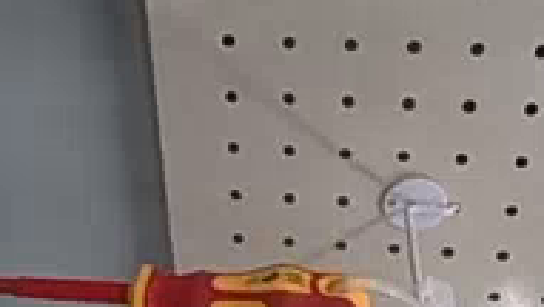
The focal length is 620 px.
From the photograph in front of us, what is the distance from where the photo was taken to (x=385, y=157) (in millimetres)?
313

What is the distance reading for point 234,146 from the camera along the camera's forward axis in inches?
12.75

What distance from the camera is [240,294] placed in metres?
0.255

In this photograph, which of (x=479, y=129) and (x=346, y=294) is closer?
(x=346, y=294)

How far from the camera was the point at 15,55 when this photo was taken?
344 mm

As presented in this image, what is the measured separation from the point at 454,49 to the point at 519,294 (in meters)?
0.151

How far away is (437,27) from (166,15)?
0.125m

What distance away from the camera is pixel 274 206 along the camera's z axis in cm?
33.6

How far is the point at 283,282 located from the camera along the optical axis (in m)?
0.253

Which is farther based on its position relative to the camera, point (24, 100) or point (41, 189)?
point (41, 189)

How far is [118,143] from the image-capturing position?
36.4 centimetres

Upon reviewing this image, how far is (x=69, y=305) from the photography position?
0.434 m

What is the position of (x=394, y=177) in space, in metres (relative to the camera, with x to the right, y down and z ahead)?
(0.063, 0.012, 0.318)

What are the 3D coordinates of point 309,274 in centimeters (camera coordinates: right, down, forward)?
(1.5, 5.0, 26.0)

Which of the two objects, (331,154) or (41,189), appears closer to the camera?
(331,154)

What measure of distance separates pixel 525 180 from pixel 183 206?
180mm

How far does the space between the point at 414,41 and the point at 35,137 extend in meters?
0.228

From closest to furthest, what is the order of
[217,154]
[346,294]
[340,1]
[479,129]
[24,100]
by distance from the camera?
1. [346,294]
2. [340,1]
3. [479,129]
4. [217,154]
5. [24,100]

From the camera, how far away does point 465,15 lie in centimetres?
27.2

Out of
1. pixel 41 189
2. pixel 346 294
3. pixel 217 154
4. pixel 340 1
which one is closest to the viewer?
pixel 346 294

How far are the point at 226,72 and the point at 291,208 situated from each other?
0.276ft

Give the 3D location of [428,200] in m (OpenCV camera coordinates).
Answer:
(0.081, 0.024, 0.319)
